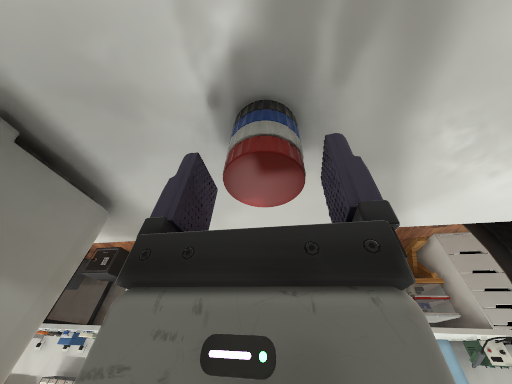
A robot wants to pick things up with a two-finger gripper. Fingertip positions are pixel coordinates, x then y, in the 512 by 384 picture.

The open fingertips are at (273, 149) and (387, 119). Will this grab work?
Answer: No

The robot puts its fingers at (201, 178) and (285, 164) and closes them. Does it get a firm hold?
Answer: No

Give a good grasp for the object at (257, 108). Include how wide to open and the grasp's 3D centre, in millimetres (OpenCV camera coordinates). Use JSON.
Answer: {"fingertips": [[214, 152], [315, 154]], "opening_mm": 76, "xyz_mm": [6, -29, 142]}

